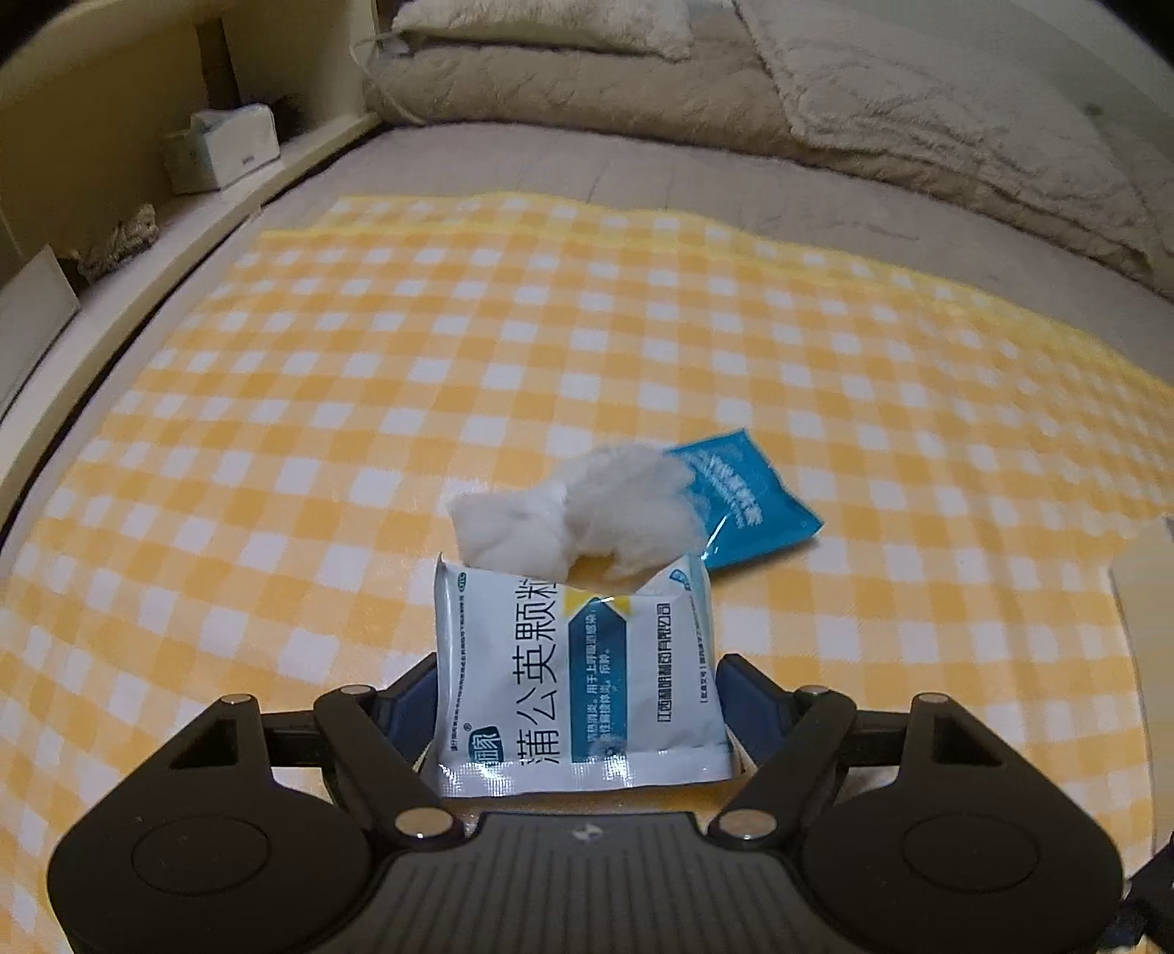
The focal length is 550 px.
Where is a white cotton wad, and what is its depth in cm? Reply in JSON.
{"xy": [621, 501], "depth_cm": 18.1}
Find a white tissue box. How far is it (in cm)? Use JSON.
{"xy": [221, 147], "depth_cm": 36.5}
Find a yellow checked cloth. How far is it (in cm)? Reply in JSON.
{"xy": [250, 528], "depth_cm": 20.0}
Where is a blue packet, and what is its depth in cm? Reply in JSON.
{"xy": [748, 511], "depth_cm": 20.7}
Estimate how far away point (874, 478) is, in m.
0.242
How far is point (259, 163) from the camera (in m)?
0.416
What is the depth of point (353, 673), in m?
0.171
